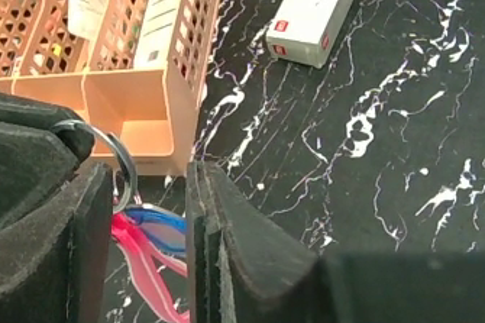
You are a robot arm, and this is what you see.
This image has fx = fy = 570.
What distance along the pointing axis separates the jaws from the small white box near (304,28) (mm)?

318

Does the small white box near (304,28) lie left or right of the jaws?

right

